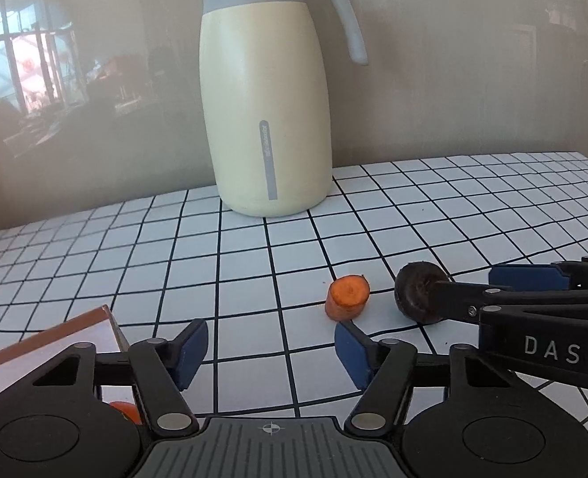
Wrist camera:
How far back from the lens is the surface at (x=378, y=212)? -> 33.7 centimeters.
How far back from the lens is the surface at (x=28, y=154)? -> 37.3 centimeters.
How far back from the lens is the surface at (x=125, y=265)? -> 29.1 centimeters.
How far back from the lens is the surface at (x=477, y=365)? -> 8.3 centimeters.
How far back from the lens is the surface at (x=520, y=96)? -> 43.9 centimeters.
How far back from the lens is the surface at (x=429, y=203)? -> 34.5 centimeters.
